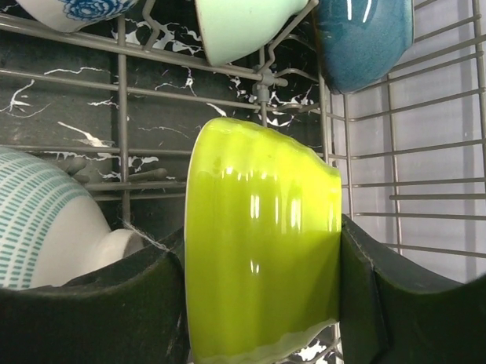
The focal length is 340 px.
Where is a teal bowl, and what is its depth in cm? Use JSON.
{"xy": [363, 15], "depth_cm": 24.3}
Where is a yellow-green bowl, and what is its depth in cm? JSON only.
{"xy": [264, 189], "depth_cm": 10.5}
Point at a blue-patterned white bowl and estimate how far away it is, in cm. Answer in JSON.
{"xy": [67, 7], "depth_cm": 15.0}
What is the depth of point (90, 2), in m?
0.154
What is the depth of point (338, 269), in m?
0.118
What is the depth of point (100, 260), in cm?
11.0
